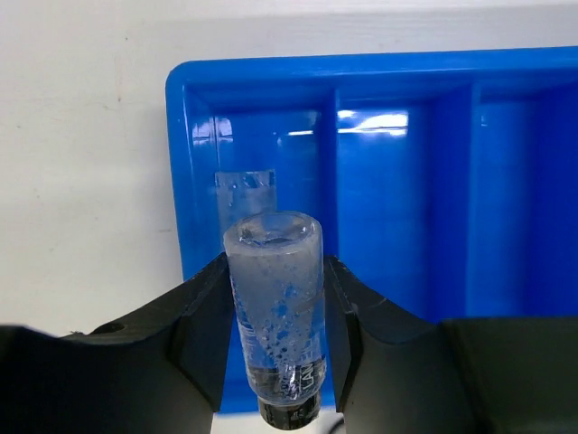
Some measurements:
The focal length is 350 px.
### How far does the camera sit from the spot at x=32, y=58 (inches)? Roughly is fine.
10 inches

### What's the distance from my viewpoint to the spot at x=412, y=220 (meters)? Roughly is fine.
0.27 meters

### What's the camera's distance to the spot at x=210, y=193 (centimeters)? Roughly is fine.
22 centimeters

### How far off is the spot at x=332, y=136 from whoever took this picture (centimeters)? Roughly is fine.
21 centimeters

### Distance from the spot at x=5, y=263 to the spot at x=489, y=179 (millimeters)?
376 millimeters

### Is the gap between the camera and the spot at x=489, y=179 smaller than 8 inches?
no

